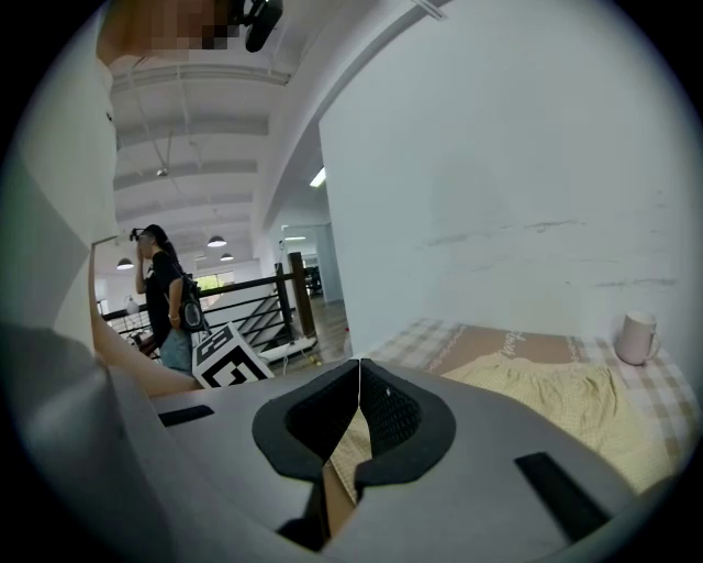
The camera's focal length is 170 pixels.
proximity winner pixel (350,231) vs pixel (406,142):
Pixel (406,142)
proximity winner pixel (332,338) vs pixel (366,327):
Pixel (366,327)
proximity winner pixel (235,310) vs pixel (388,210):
Pixel (388,210)
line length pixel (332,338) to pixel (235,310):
152.0 cm
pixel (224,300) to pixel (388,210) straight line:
240.4 cm
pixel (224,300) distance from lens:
191.7 cm
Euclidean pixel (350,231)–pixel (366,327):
55.3 cm
